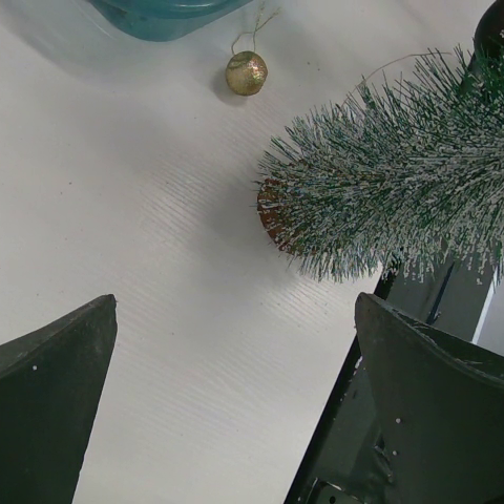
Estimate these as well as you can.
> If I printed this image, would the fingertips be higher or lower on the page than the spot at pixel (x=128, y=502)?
higher
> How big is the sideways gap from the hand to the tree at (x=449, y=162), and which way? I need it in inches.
4.1 inches to the right
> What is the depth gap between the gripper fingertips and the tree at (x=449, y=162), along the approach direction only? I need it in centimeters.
approx. 7.8 centimeters
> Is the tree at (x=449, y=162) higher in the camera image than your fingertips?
yes
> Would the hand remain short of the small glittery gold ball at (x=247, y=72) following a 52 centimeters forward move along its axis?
no
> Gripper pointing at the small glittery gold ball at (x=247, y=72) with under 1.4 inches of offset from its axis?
no
